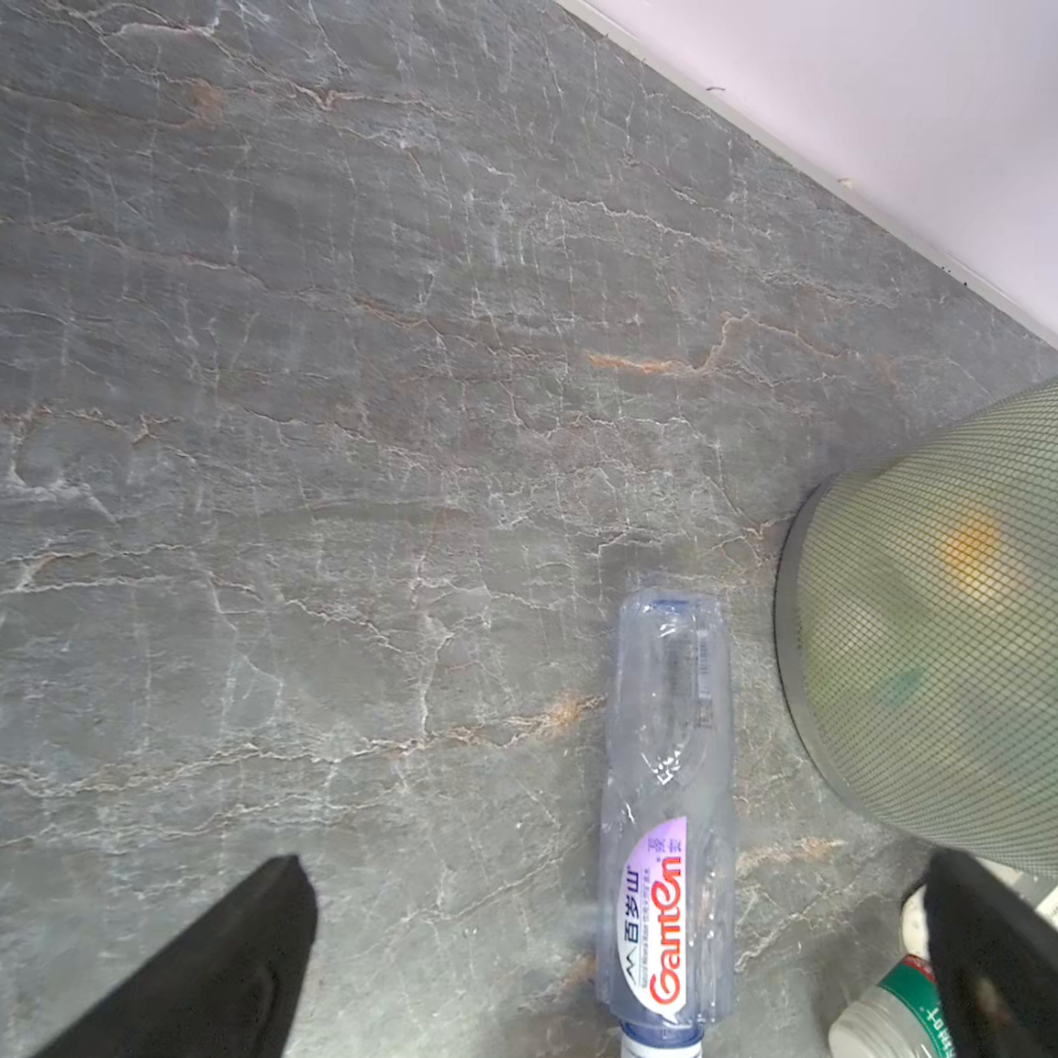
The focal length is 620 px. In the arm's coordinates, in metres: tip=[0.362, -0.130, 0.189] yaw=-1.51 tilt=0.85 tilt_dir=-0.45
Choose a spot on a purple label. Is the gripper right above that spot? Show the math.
Purple label: pixel (651, 907)
Going straight down, the gripper lands at: (382, 785)
Offset right in the image: about 0.092 m
Offset up in the image: about -0.042 m
Image right, in the arm's axes = (cos(yaw), sin(yaw)) = (cos(-1.51), sin(-1.51)) = (0.061, -0.998)
Image up, in the arm's axes = (-sin(yaw), cos(yaw)) = (0.998, 0.061)
Move = offset right * image right + offset up * image up = 0.092 * (0.061, -0.998) + (-0.042) * (0.998, 0.061) = (-0.036, -0.094) m
New position = tip + move = (0.362, -0.130) + (-0.036, -0.094) = (0.326, -0.224) m
Distance to move = sqrt((-0.036)^2 + (-0.094)^2) = 0.101 m
Lined up (within 0.02 m)? 0.101 >= 0.02, so no
